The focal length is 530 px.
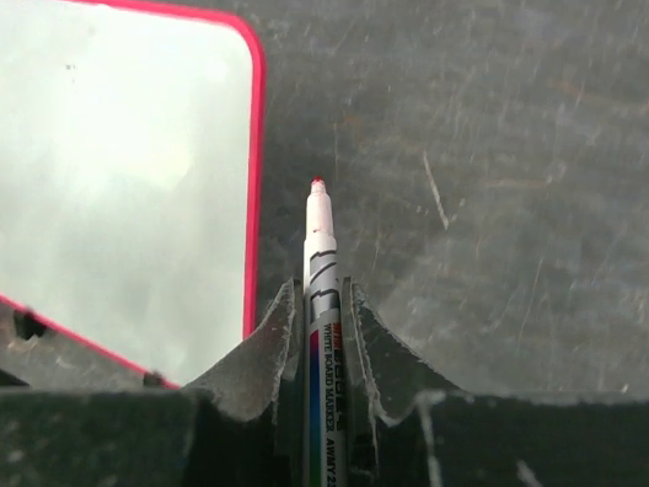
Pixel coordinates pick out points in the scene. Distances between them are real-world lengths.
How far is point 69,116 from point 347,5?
0.295 m

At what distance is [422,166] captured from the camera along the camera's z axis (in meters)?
0.445

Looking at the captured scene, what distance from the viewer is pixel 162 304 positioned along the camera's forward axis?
39.0 cm

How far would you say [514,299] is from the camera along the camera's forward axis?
391 millimetres

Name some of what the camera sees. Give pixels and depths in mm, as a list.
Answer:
- whiteboard (84, 146): 368 mm
- red-tipped marker (318, 245): 159 mm

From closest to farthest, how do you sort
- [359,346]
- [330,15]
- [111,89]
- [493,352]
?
[359,346] < [111,89] < [493,352] < [330,15]

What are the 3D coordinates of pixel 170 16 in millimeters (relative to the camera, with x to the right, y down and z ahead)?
(-88, -129, 300)

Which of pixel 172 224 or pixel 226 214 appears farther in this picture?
pixel 172 224

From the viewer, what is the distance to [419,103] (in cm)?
46.6

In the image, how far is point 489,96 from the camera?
1.471ft

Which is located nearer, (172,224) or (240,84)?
(240,84)

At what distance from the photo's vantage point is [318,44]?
0.518 meters

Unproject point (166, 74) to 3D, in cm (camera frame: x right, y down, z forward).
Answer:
(-9.4, -10.1, 31.5)

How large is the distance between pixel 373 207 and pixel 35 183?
0.874 ft

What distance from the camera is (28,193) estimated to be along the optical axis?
416 millimetres

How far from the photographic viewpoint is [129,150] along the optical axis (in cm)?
35.0

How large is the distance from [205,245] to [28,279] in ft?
0.691

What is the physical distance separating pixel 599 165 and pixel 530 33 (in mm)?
137
